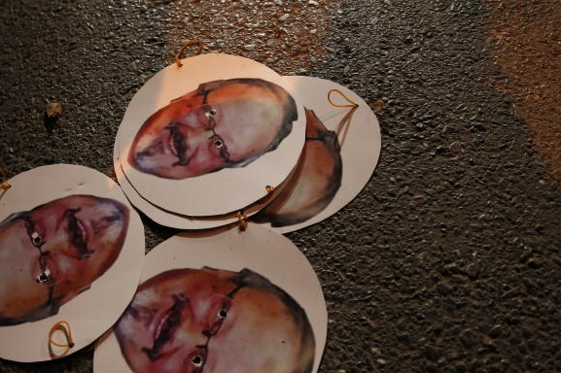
**Camera distance of the point at [338, 342]?**
~0.871 m

**Give me the range from the camera to the printed face portrait at [218, 340].**
~0.859 m

**Work out how far the point at [335, 181] is from the camera's viewpoint.**
~0.951 m

